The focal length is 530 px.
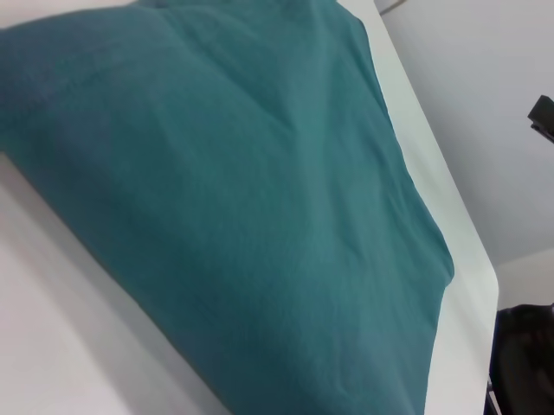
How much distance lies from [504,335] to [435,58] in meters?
1.455

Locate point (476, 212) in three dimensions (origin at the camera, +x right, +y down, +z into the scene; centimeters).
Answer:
(29.0, 0.1, 74.9)

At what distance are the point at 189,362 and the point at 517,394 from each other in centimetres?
195.3

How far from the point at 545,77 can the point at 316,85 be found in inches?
20.95

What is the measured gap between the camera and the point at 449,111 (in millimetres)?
732

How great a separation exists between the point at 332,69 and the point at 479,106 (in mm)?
493

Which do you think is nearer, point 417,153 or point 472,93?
point 417,153

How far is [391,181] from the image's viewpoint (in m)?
0.320

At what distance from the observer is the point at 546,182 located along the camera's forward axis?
2.322ft

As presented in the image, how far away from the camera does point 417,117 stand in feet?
2.184

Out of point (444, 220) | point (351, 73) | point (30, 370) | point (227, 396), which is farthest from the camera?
point (444, 220)

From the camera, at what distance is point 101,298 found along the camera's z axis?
0.528 ft

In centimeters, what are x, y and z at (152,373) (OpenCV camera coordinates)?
(-3.7, 5.1, 16.7)

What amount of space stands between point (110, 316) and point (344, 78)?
0.200 metres

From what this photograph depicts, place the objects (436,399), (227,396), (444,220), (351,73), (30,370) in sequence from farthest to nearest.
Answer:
(444,220) > (436,399) > (351,73) > (227,396) > (30,370)

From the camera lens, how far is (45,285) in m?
0.147

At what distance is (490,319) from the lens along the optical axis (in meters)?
0.588

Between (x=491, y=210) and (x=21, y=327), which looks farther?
(x=491, y=210)

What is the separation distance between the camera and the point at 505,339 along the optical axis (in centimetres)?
187.4

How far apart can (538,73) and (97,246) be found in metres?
0.672

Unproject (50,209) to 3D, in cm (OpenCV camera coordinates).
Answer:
(-6.5, 0.0, 15.7)

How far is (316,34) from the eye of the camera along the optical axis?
28.0 centimetres

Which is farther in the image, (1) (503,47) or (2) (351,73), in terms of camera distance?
(1) (503,47)
